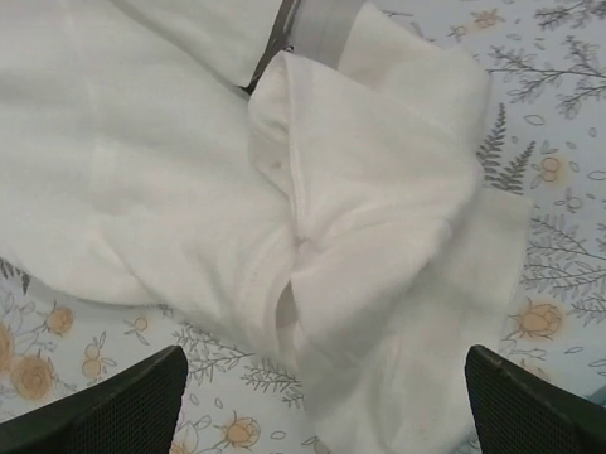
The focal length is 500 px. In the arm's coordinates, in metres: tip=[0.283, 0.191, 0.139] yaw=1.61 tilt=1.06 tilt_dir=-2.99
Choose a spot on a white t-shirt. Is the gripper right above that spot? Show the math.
White t-shirt: pixel (392, 262)
Where the gripper would land: (372, 366)
Error right in the image ~ 0.015 m
Error up in the image ~ 0.045 m
Image right, in the arm's axes = (cos(yaw), sin(yaw)) = (cos(1.61), sin(1.61)) = (-0.039, 0.999)
Image up, in the arm's axes = (-sin(yaw), cos(yaw)) = (-0.999, -0.039)
Move = error right * image right + error up * image up = 0.015 * (-0.039, 0.999) + 0.045 * (-0.999, -0.039) = (-0.046, 0.013) m
Target = tip + move = (0.283, 0.191) + (-0.046, 0.013) = (0.237, 0.204) m
Length of the move = sqrt((-0.046)**2 + 0.013**2) = 0.048 m
Lined up (within 0.02 m)? 0.048 >= 0.02, so no
